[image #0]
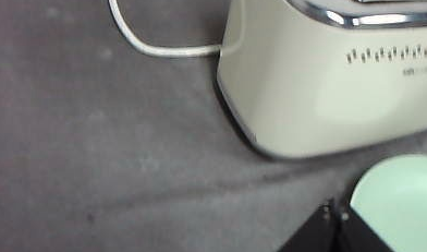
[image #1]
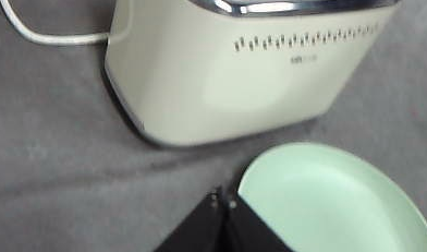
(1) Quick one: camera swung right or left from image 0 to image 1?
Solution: right
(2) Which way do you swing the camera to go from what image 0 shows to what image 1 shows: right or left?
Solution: right
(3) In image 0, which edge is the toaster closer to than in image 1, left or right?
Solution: right
